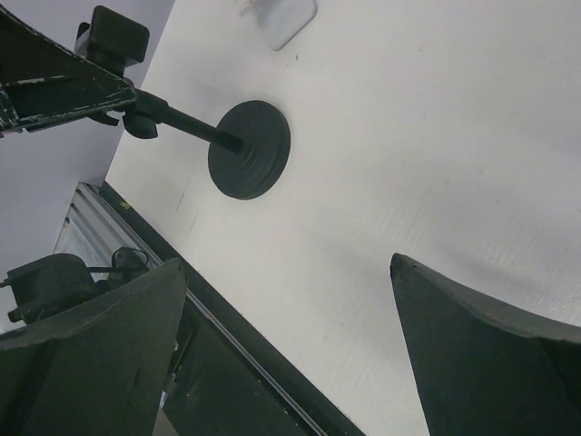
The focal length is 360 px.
<question>How far must I translate sideways so my jaws align with the stem near (191,123)? (in inches)</question>
<answer>left 3.7 inches</answer>
<question>Compute the distance along the gripper's forward axis from the finger tips to the stem near (191,123). (in inches)</question>
<answer>around 8.1 inches</answer>
